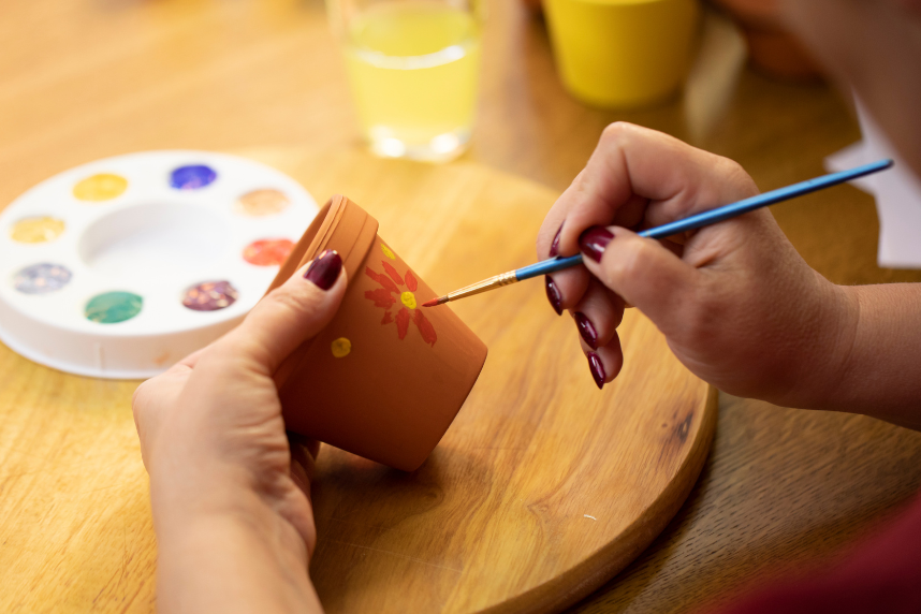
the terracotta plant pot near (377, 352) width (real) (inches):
3.7
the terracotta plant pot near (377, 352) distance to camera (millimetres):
406
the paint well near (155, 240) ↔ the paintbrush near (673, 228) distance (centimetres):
25.8
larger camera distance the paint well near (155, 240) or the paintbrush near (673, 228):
paint well
